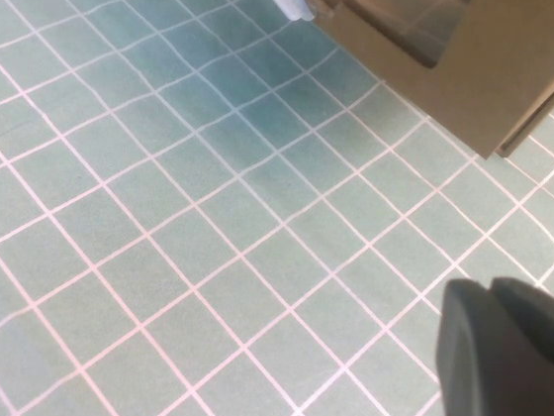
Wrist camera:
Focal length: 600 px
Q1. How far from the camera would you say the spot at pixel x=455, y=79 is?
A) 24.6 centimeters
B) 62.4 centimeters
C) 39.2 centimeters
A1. A) 24.6 centimeters

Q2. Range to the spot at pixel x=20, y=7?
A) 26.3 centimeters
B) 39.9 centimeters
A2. B) 39.9 centimeters

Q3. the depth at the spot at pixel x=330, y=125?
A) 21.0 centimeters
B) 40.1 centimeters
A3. B) 40.1 centimeters

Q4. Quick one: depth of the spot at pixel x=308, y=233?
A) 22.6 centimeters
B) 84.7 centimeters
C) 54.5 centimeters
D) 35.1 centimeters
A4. D) 35.1 centimeters

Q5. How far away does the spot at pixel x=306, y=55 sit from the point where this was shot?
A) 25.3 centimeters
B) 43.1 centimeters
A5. B) 43.1 centimeters

